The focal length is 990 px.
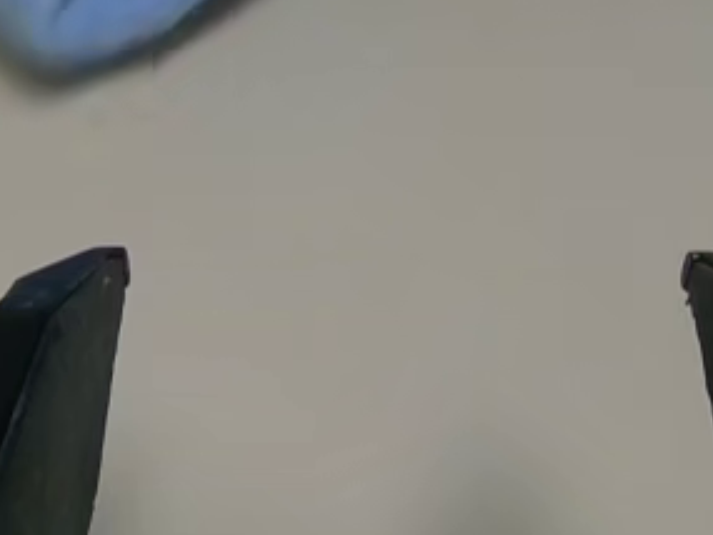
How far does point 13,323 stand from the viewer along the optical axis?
9.4cm

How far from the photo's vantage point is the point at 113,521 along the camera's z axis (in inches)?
7.70

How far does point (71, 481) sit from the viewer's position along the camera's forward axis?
0.320 feet

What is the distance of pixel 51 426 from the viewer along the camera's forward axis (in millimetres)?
91
